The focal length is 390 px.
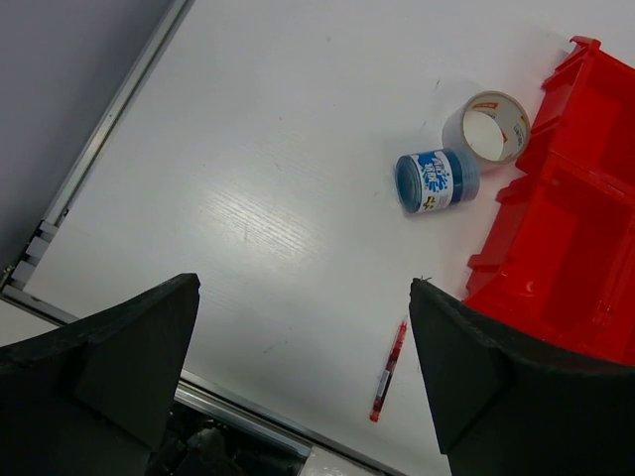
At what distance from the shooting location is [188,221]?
16.91 inches

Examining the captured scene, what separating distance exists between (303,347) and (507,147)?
1.121ft

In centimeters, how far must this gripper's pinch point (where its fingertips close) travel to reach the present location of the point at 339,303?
29.9

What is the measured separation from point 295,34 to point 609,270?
1.424 feet

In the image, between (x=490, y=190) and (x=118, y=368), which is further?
(x=490, y=190)

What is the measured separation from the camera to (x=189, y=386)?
0.417 m

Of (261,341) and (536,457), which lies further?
(261,341)

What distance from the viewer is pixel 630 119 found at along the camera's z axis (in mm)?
479

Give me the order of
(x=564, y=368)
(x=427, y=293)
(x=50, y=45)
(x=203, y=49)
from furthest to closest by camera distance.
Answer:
(x=203, y=49) → (x=50, y=45) → (x=427, y=293) → (x=564, y=368)

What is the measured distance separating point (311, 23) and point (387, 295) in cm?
33.4

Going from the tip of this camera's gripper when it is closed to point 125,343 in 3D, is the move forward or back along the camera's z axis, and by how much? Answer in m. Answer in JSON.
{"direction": "back", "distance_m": 0.054}

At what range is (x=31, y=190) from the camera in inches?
16.30

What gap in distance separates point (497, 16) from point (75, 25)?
0.482 metres

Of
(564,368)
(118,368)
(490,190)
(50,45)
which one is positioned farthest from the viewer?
(490,190)

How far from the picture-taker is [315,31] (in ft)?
1.511

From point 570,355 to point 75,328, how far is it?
108mm

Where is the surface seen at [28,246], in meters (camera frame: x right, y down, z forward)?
(-0.318, 0.005, 0.423)

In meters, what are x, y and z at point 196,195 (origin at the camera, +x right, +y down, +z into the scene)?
(-0.134, -0.051, 0.432)

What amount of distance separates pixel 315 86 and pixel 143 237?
0.852 ft

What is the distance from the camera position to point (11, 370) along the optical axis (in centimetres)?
6.1

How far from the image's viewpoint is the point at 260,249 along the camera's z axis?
0.436 m

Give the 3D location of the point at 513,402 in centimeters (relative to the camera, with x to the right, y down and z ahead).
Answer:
(3.5, 2.9, 6.9)

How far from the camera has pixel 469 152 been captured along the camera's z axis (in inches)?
16.40

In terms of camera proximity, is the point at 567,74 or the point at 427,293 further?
the point at 567,74

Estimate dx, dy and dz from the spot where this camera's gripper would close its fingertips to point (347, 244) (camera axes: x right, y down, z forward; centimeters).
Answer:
(4.1, -1.3, 29.8)

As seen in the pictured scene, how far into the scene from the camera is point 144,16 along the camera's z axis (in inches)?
17.83

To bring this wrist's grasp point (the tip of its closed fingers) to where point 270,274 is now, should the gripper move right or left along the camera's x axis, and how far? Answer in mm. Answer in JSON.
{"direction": "left", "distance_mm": 47}
